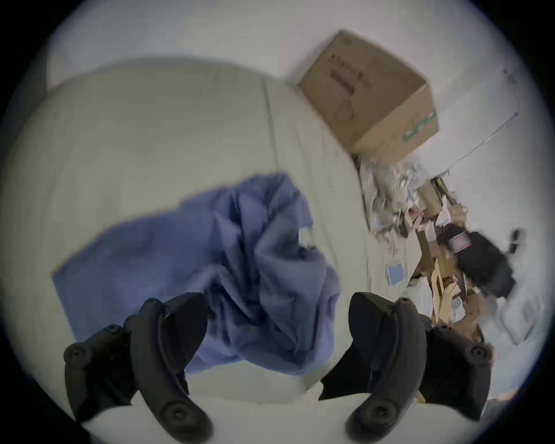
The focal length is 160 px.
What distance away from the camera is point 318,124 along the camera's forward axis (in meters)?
0.58

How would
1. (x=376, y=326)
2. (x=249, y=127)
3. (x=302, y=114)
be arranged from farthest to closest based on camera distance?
1. (x=302, y=114)
2. (x=249, y=127)
3. (x=376, y=326)

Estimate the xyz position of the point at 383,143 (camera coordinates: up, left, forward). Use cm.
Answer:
(37.7, -50.1, 61.5)

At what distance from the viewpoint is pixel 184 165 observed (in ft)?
0.77

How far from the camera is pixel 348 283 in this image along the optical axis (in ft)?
1.04

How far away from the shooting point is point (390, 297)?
1.258ft

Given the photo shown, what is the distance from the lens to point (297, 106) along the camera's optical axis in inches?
22.48

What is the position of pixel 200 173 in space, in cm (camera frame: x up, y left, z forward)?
(8.2, 12.9, 24.6)

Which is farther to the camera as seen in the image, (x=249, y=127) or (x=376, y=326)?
(x=249, y=127)

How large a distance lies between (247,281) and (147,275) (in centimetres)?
13.3

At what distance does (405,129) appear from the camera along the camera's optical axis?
53.2 cm

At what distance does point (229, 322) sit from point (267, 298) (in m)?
0.06

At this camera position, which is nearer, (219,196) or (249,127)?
(219,196)

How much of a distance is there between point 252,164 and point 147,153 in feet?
0.66

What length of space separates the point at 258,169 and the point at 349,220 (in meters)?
0.26

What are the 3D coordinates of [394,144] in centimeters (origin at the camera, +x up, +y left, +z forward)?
(40.0, -59.8, 64.1)

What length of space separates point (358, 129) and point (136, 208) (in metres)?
0.78

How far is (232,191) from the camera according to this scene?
25.5cm

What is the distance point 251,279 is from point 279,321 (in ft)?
0.23

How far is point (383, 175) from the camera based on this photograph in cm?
55.8

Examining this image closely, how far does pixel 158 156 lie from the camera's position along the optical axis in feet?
0.70

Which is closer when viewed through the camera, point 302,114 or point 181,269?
point 181,269

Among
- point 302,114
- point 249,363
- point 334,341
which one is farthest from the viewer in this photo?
point 302,114
